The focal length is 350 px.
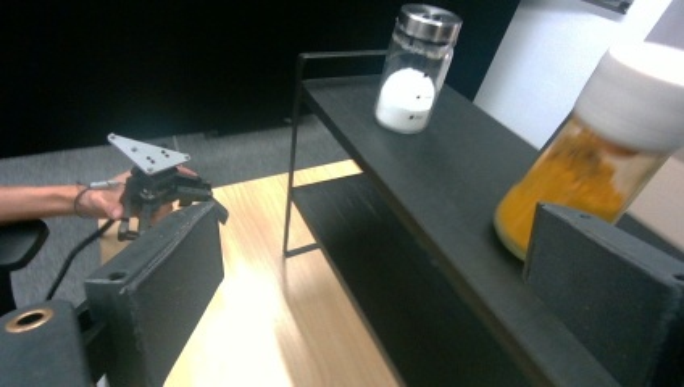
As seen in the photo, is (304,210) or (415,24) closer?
(415,24)

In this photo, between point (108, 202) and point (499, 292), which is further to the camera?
point (108, 202)

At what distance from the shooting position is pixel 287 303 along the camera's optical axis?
596 millimetres

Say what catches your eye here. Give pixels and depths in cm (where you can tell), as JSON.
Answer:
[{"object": "shelf", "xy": [418, 176]}, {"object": "orange jar", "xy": [588, 162]}, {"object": "white-powder jar", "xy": [412, 73], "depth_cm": 35.9}]

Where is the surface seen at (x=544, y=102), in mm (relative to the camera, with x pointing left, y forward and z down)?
(-945, 1622, -423)

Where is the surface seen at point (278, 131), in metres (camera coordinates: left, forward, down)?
(0.358, 1.990, -0.351)

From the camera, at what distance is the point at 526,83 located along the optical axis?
5.545 ft

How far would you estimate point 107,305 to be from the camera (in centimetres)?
5.9

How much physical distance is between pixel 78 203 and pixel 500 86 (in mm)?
1882

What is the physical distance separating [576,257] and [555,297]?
0.044 feet

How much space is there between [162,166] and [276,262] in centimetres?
27.5

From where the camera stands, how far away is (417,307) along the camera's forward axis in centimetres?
41.3

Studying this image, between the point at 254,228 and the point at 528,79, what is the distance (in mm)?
1567

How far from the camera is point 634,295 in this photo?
0.065 metres

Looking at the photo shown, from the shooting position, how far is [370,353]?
1.796ft

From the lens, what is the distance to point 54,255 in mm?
1231

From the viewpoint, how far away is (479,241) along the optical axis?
299mm

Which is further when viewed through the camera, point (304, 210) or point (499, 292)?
point (304, 210)
